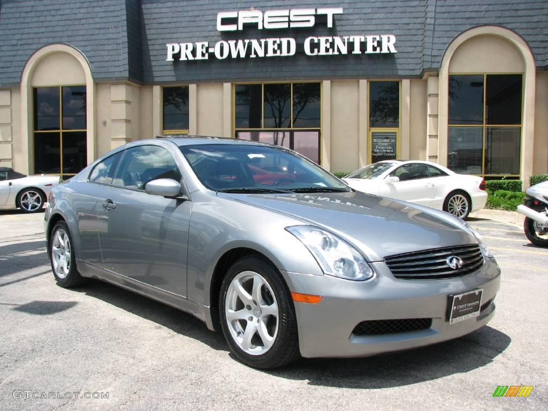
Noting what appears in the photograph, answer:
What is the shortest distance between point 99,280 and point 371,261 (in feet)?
12.0

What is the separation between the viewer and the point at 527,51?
16250 millimetres

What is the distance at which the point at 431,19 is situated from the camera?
16.3m

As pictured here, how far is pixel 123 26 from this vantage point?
1744 centimetres

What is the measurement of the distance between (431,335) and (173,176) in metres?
2.30

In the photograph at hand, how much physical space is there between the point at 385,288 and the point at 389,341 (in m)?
0.31

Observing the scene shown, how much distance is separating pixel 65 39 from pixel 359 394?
744 inches

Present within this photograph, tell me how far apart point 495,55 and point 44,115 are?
16366mm

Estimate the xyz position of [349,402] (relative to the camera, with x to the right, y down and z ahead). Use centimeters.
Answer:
(41, 108, 274)

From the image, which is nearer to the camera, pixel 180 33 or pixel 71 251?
pixel 71 251

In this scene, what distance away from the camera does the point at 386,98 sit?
1747 cm

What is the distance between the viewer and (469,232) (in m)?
3.67

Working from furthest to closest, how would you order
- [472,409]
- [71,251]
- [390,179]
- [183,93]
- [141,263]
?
[183,93], [390,179], [71,251], [141,263], [472,409]

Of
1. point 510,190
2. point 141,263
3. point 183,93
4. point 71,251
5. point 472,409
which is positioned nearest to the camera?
point 472,409

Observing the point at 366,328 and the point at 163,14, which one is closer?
the point at 366,328

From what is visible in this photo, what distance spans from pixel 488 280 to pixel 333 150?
576 inches

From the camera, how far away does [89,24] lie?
18047 millimetres

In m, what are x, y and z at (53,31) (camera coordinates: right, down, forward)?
(-8.07, -6.37, 18.39)

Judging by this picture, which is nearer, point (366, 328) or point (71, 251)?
point (366, 328)

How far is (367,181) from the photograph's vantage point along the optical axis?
440 inches

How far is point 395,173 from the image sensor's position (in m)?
11.3

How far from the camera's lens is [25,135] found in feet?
61.8

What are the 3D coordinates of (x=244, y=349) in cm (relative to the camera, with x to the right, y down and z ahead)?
(-19, 91, 319)
